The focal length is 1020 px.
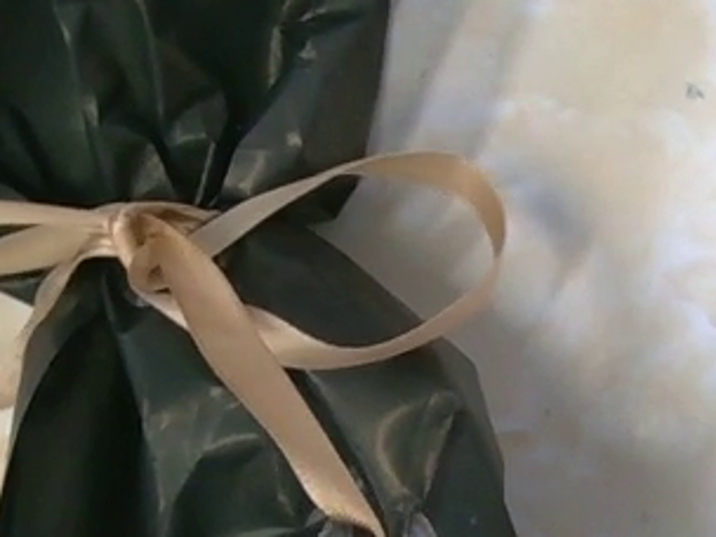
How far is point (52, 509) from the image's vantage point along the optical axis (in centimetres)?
20.7

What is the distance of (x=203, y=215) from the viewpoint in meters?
0.21

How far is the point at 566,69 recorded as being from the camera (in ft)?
0.78

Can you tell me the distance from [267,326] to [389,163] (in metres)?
0.06

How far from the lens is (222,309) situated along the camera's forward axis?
0.18 meters

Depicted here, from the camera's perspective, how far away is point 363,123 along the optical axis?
23.5 centimetres

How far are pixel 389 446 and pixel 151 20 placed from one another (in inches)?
3.70

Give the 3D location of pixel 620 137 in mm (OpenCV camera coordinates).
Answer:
(59, -29, 231)

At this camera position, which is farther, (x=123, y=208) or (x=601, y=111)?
(x=601, y=111)

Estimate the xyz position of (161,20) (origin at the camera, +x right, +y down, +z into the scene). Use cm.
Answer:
(-3.8, -4.7, 20.6)

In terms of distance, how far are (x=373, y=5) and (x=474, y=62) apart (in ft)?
0.12

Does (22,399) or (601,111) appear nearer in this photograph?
(22,399)

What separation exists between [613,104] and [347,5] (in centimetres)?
6.4

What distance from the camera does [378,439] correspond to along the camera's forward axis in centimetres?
18.1

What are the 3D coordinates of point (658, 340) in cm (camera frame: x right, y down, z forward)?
(6.7, 1.6, 22.3)

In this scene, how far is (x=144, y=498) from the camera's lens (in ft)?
0.69

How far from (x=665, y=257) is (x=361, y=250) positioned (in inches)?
2.88

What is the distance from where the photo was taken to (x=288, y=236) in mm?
210

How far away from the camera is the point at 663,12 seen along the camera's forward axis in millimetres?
231

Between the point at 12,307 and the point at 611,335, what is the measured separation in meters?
0.17
